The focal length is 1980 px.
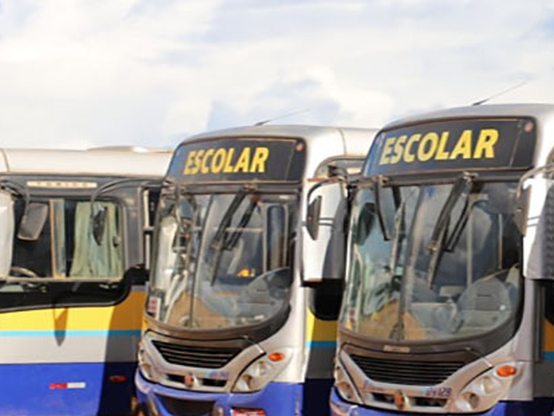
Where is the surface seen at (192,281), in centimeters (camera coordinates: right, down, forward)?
(-74, 64, 1730)

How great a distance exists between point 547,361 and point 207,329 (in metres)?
3.70

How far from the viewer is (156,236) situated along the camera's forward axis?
18.0 metres

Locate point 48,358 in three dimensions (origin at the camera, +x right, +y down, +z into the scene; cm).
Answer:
(-222, 147, 1930)

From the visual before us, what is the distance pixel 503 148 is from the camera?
589 inches

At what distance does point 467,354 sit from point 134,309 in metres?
5.91

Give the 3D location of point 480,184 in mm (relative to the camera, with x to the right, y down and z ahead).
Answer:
(1539, -177, 14932)

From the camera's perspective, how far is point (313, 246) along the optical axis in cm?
1639

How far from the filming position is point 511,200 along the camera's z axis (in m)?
14.7

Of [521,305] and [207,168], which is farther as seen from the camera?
[207,168]

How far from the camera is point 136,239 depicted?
19.6 metres

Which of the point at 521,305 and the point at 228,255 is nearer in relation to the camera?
the point at 521,305

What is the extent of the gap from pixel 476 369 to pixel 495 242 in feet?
3.18

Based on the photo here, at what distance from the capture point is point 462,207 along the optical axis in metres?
15.0

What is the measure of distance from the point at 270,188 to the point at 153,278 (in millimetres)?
1558

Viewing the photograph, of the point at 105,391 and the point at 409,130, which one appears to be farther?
the point at 105,391

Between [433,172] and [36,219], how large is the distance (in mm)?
5321

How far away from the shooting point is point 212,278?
17174 mm

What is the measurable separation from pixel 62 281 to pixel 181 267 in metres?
2.38

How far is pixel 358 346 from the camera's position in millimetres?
15465

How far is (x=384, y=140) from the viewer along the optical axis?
1593 centimetres
